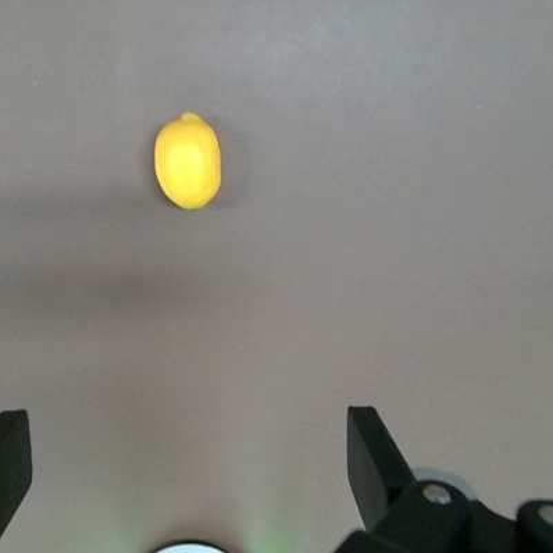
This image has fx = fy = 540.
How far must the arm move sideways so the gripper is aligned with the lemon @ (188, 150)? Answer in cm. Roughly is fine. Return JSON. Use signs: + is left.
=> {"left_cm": 2}
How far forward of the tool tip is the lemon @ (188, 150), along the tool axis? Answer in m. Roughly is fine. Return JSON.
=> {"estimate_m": 0.33}
